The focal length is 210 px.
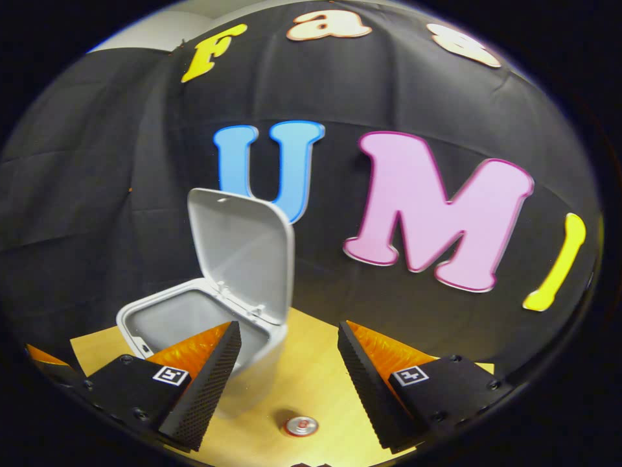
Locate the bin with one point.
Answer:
(179, 318)

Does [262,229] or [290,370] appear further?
[290,370]

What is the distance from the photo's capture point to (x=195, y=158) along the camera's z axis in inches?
20.16

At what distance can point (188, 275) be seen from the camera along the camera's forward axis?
0.730 m

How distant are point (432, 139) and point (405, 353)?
399 millimetres

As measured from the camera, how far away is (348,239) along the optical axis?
0.468 meters

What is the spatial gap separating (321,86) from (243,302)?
20.65 inches

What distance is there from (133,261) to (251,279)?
91.3 cm

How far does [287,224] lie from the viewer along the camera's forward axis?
0.196 metres

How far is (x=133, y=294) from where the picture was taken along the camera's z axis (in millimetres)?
840

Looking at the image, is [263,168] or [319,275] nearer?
[263,168]

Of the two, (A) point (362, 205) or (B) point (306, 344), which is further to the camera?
(B) point (306, 344)

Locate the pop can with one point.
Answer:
[301,426]

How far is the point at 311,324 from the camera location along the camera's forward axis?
2.067ft

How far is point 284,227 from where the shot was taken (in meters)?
0.197

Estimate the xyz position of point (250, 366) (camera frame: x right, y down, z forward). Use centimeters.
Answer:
(-6.9, 18.6, 19.8)

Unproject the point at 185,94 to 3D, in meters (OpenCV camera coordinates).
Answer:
(-0.362, -0.498, 0.406)

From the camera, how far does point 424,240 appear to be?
1.260 feet

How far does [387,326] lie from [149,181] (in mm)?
947
